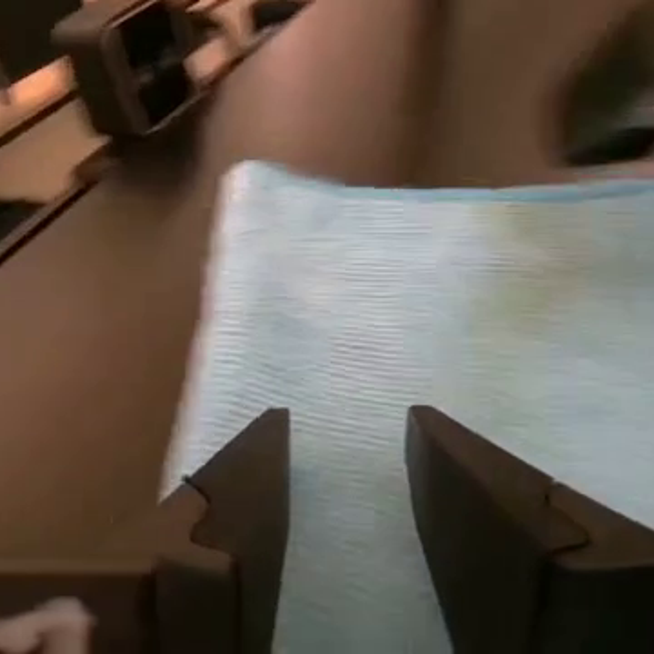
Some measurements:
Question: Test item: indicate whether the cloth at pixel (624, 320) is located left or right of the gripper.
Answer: right

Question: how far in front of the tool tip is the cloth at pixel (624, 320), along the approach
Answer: 1.5 in

